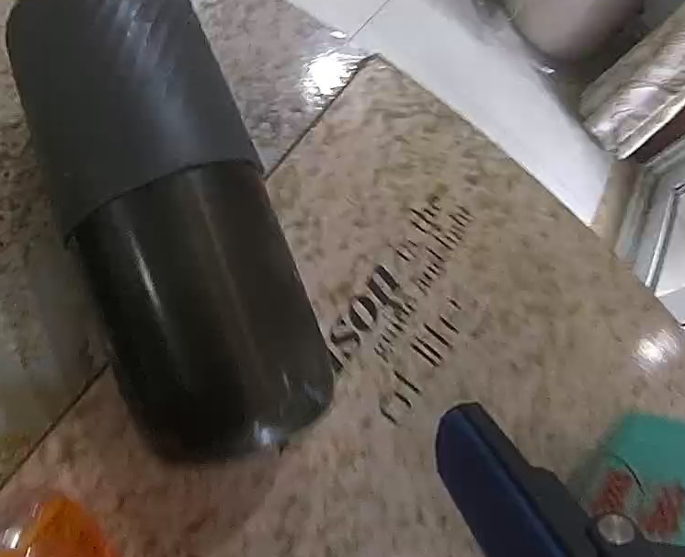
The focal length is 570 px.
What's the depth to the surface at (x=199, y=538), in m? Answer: Approx. 0.192 metres
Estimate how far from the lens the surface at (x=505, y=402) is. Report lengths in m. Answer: Approx. 0.242 metres
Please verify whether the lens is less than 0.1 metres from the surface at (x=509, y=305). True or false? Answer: False
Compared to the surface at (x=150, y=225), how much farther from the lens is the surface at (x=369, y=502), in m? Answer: Approx. 0.065 metres
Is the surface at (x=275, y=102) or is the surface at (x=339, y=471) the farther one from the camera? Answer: The surface at (x=275, y=102)
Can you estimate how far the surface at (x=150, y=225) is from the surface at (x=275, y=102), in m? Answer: Approx. 0.120 metres
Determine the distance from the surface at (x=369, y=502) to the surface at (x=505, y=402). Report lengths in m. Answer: Approx. 0.075 metres
